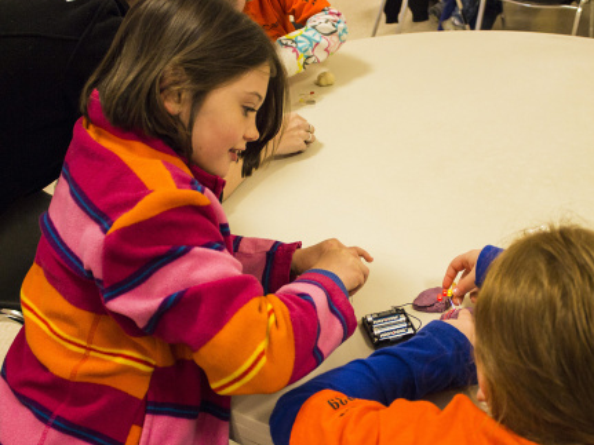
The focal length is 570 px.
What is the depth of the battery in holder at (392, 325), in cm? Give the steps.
Opposite edges: (365, 334), (411, 320)
True span ~ 6.6 cm
Span in the image = sqrt((411 - 365)**2 + (334 - 320)**2) = 48 px
Depth = focal length * true span / span in the image = 570 * 6.6 / 48 = 78.4 cm
